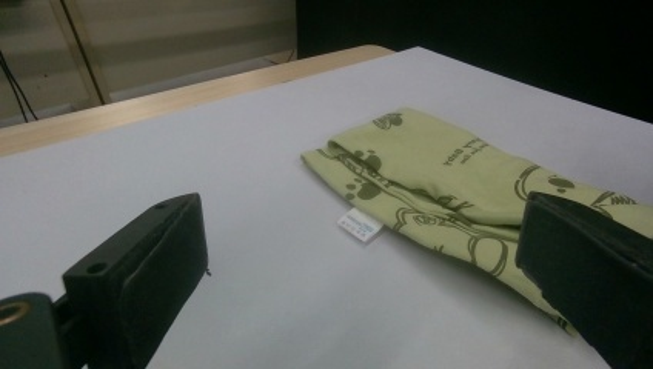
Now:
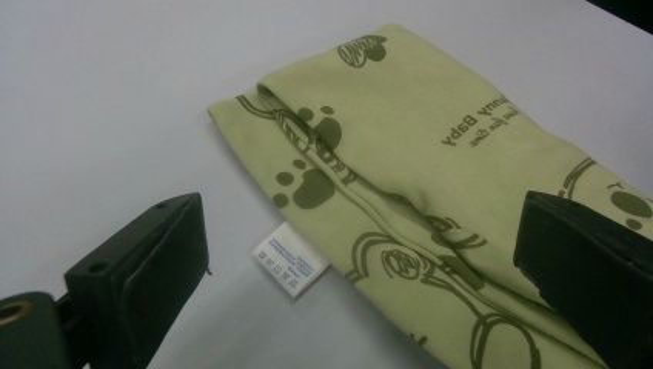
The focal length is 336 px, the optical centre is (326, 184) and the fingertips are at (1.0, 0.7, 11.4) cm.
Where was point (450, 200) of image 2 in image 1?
[451, 188]
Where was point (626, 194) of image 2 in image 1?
[558, 179]
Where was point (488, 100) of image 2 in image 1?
[469, 140]
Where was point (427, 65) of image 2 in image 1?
[428, 125]
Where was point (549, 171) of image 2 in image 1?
[509, 172]
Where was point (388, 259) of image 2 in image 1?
[417, 218]
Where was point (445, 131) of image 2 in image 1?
[444, 157]
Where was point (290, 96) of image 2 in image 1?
[348, 145]
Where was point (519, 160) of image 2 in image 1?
[491, 168]
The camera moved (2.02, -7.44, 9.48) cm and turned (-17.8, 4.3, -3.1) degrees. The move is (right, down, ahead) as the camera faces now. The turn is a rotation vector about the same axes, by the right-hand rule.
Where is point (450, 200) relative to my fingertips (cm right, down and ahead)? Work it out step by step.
Same point in image 1: (451, 188)
Lens distortion: small
Corrected for the turn = (451, 188) rotated by (17.8, -4.3, 3.1) degrees = (430, 88)
Disparity in y = 88 - 200 = -112 px
Pixels from centre = 88 - 184 = -96 px
Depth = (focal length * move down - pixels from centre * move ahead) / disparity = (336 * (-7.44) - (-96) * 9.48) / (-112) = (-2499.84 - (-910.08)) / (-112) = -1589.76 / (-112) = 14.2 cm
Right of the camera = (x - centre x) * depth / focal length = (450 - 326) * 14.2 / 336 = 5.2 cm
Down from the camera = (y - centre y) * depth / focal length = (200 - 184) * 14.2 / 336 = 0.7 cm
Offset = (right, down, depth) - fingertips = (5.2, 0.7, 14.2) - (1.0, 0.7, 11.4) = (4.2, 0.0, 2.8) cm
Is that point where the fingertips would close? no
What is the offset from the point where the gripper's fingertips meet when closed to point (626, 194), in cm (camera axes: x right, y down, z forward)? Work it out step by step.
Same point in image 1: (558, 179)
Lens distortion: small
Corrected for the turn = (558, 179) rotated by (17.8, -4.3, 3.1) degrees = (535, 86)
Disparity in y = 86 - 194 = -108 px
Pixels from centre = 86 - 184 = -98 px
Depth = (focal length * move down - pixels from centre * move ahead) / disparity = (336 * (-7.44) - (-98) * 9.48) / (-108) = (-2499.84 - (-929.04)) / (-108) = -1570.8 / (-108) = 14.5 cm
Right of the camera ≈ 13.1 cm
Down from the camera ≈ 0.4 cm
Offset = (right, down, depth) - fingertips = (13.1, 0.4, 14.5) - (1.0, 0.7, 11.4) = (12.1, -0.3, 3.1) cm
Is that point where the fingertips would close? no
